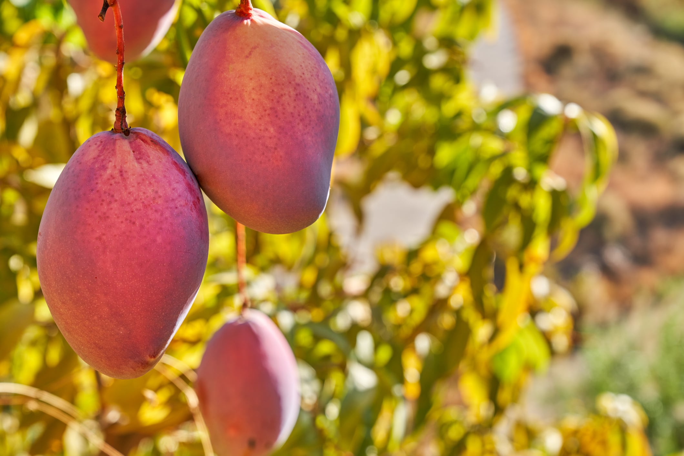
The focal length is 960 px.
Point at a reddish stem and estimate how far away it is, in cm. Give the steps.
Location: (241, 263)
Opposite edges: (238, 221), (243, 310)
Size in pixels = sqrt((243 - 238)^2 + (310 - 221)^2) = 89 px
Physical size: about 5.8 cm
Depth = focal length * physical size / size in pixels = 960 * 5.8 / 89 = 62.6 cm
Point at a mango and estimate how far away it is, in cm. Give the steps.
Location: (123, 249)
Opposite edges: (113, 376), (131, 130)
Size in pixels = sqrt((131 - 113)^2 + (376 - 130)^2) = 247 px
Physical size: about 12.9 cm
Depth = focal length * physical size / size in pixels = 960 * 12.9 / 247 = 50.1 cm
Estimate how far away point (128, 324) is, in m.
0.505
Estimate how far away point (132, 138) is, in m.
0.512
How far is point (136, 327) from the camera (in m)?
0.507
